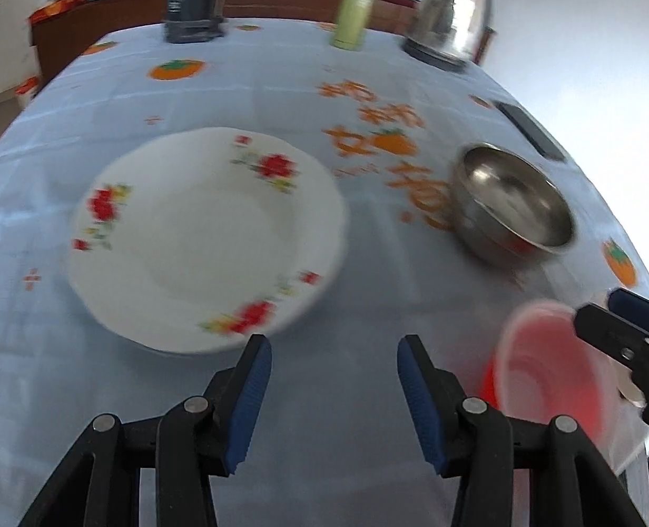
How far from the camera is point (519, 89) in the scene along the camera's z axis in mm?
1698

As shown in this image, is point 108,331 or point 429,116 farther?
point 429,116

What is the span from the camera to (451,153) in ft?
1.143

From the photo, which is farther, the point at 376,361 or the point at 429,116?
the point at 429,116

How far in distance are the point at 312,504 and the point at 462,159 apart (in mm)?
270

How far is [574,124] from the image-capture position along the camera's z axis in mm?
1308

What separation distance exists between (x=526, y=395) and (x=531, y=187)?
0.190 metres

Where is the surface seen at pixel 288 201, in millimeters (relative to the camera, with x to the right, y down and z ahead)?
(-25, -43, 223)

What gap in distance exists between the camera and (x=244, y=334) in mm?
146

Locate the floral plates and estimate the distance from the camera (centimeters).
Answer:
(208,239), 21.8 centimeters

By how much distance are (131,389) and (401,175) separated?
286 millimetres

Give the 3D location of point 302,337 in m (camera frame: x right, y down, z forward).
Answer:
(-0.013, 0.045, 0.193)

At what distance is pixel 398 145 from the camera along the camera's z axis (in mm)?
334

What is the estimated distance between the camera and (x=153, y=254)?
203 mm

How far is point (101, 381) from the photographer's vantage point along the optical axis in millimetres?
151

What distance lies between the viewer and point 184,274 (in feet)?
0.657

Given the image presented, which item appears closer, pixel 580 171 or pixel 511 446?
pixel 511 446

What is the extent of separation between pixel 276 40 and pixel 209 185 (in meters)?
0.456
